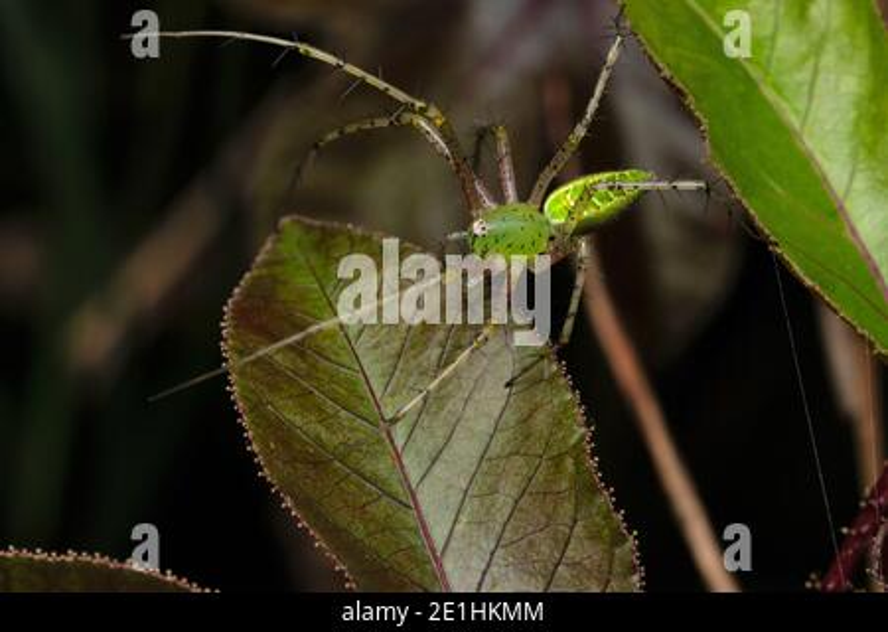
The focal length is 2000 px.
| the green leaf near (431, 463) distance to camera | 13.9 centimeters. |
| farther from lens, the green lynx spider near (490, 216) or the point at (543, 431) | The green lynx spider near (490, 216). |
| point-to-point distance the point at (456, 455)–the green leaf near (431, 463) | 0.2 centimeters. |
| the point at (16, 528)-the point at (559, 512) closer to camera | The point at (559, 512). |
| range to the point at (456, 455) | 14.0 centimeters. |
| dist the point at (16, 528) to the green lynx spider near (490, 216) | 9.0 centimeters. |
